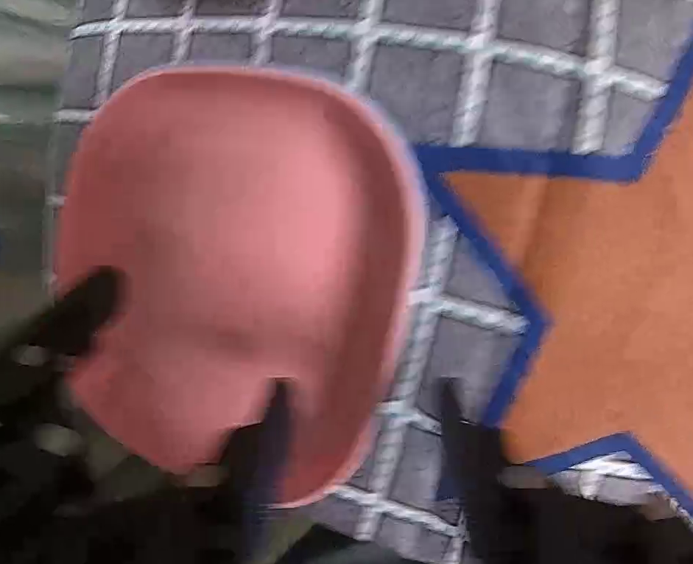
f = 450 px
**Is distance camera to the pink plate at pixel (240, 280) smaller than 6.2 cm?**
Nope

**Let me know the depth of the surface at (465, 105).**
Maybe 11.4 cm.

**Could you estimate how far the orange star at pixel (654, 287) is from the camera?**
Its depth is about 11.2 cm.

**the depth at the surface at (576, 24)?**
It's about 9.8 cm away.

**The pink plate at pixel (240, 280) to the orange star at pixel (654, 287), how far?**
My estimate is 12.6 cm.

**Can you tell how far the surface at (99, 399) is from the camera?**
Around 15.3 cm.

